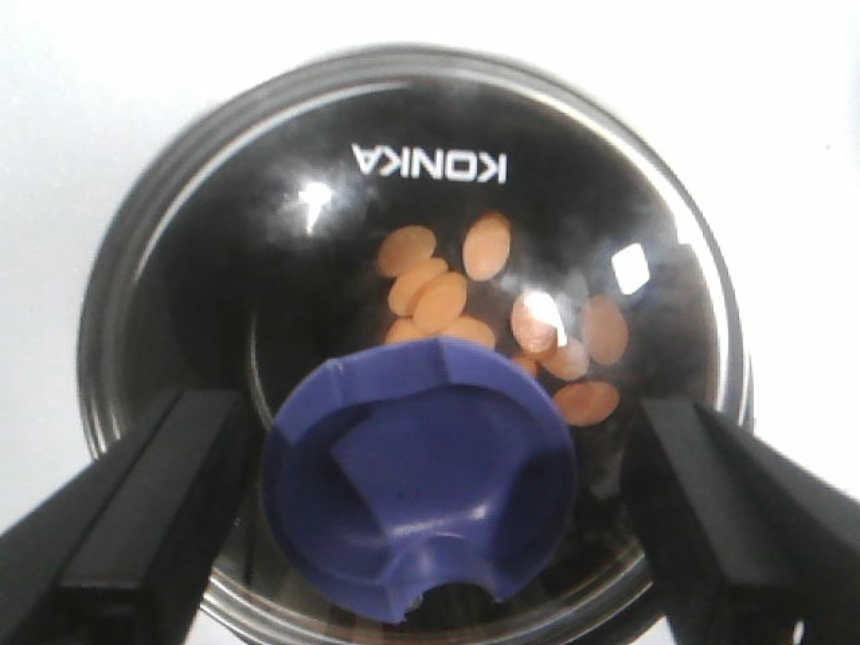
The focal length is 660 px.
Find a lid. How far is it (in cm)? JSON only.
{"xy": [401, 194], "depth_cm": 23.4}
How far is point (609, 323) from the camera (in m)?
0.244
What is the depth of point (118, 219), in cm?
16.8
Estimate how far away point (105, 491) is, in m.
0.084
